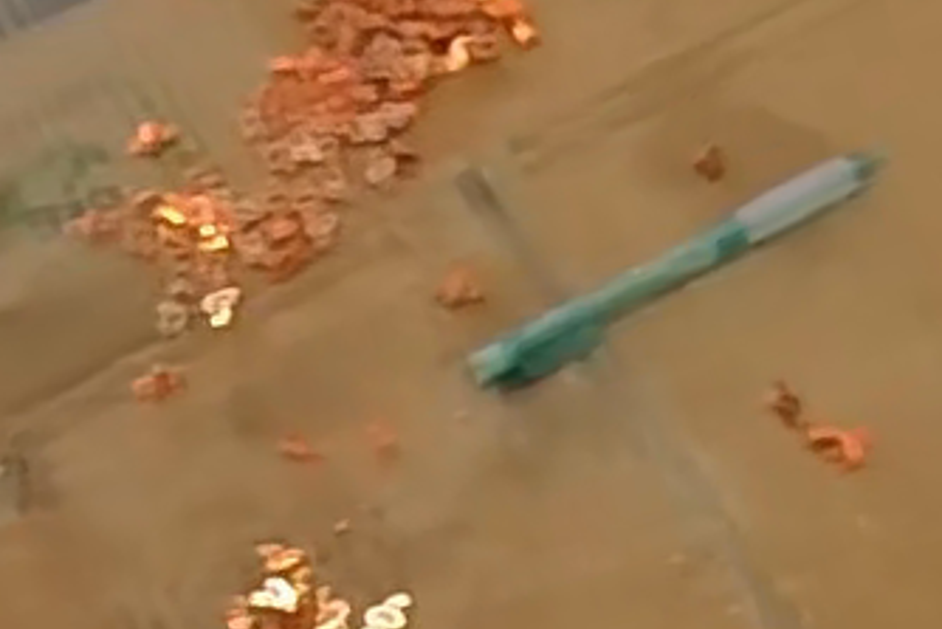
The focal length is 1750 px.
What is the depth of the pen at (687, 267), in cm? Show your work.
Edge pixels: (479, 385), (872, 164)
Actual size across the view: about 12.5 cm
Size in pixels = sqrt((872 - 479)^2 + (385 - 164)^2) = 451 px
Depth = focal length * actual size / size in pixels = 1750 * 12.5 / 451 = 48.5 cm
